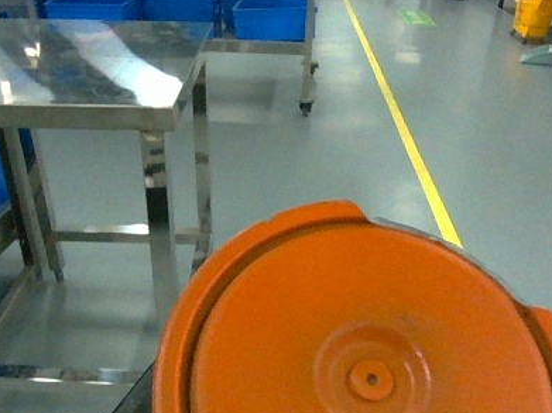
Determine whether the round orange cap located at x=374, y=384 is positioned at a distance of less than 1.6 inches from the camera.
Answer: No
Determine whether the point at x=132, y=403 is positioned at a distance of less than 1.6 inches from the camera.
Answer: No
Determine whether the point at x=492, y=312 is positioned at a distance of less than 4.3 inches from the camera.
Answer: Yes
